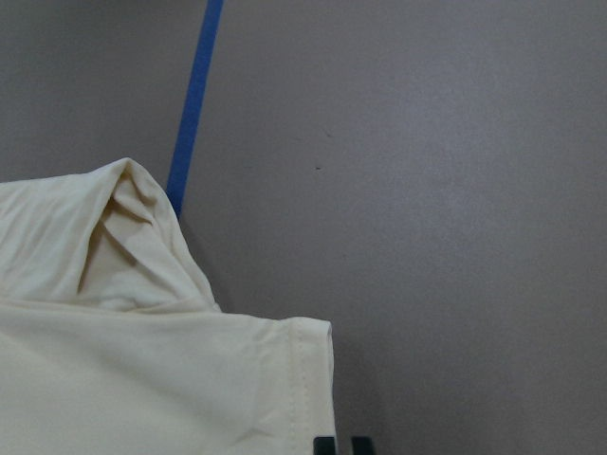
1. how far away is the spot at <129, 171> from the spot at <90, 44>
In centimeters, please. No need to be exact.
Around 10 cm
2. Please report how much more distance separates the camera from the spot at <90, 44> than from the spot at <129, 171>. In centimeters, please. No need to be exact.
Around 4 cm
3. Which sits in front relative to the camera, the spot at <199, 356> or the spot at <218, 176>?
The spot at <199, 356>
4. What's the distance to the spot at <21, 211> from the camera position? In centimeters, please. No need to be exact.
Around 22 cm
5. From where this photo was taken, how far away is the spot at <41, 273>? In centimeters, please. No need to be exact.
Around 20 cm
